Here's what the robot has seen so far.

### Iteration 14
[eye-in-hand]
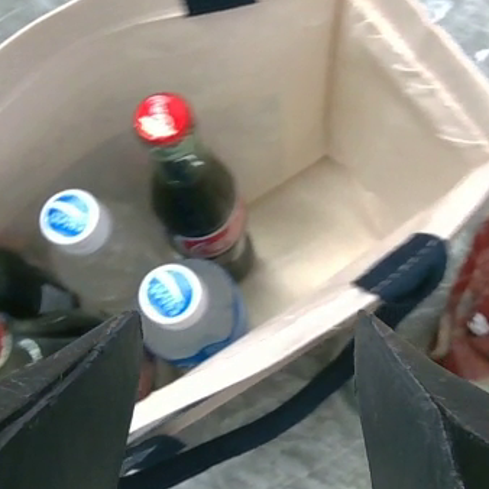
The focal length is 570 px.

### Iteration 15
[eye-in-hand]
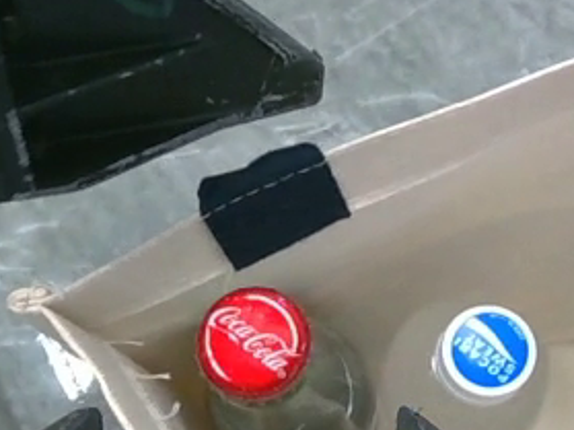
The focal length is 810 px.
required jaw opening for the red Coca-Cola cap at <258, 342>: 2.6 cm.
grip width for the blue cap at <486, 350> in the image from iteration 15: 3.1 cm.
